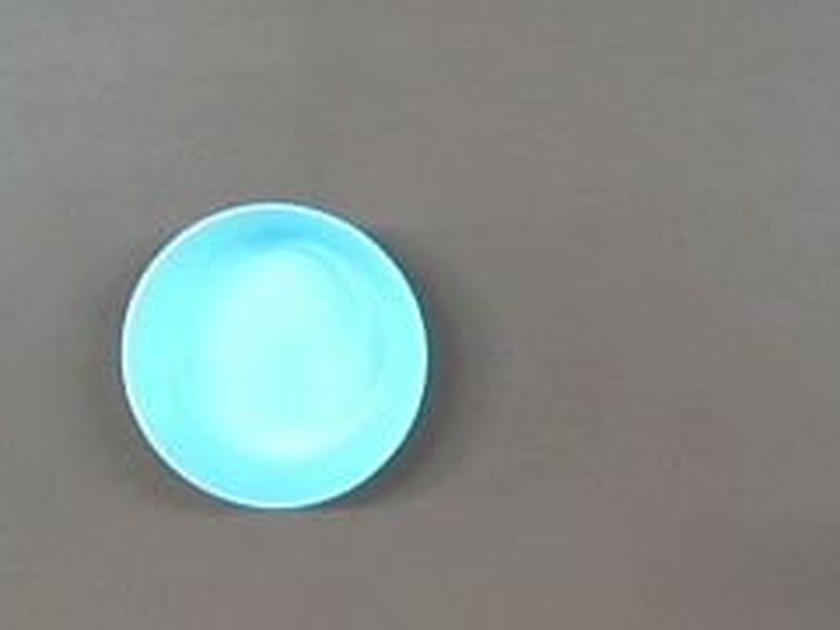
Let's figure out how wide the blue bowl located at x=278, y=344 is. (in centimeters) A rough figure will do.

12 centimeters

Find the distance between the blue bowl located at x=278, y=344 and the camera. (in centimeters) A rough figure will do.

57 centimeters

